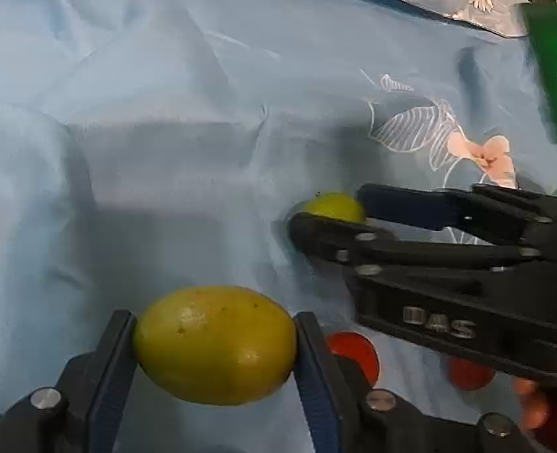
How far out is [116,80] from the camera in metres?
0.185

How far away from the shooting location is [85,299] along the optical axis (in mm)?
122

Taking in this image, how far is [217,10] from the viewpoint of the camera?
1.049 ft

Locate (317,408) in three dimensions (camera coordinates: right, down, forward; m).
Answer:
(0.010, 0.041, 0.086)

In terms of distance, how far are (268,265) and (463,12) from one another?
22.26 inches

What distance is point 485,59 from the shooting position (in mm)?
469

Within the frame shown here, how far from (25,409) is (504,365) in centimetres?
11.8

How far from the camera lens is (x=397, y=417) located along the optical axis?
0.073 meters

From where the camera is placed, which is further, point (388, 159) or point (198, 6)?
point (198, 6)

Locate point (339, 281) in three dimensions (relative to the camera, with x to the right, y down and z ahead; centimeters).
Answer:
(3.2, 2.8, 20.8)

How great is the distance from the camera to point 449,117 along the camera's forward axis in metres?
0.299

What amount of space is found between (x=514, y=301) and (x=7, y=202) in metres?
0.176

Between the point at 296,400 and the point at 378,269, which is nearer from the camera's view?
the point at 378,269

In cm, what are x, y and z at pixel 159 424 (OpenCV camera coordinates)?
(-4.2, 7.5, 13.4)

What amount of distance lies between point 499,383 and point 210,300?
8.09 inches

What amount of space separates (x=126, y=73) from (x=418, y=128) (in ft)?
0.673

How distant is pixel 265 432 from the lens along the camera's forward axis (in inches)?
5.91

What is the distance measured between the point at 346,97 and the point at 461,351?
204 millimetres

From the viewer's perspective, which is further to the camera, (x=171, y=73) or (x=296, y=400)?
(x=171, y=73)

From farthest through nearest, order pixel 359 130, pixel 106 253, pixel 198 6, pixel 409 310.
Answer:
pixel 198 6 → pixel 359 130 → pixel 106 253 → pixel 409 310

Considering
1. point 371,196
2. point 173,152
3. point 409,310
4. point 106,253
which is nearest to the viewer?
point 409,310

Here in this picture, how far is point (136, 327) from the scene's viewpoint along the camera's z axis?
10.5 centimetres

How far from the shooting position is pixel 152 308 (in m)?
0.105
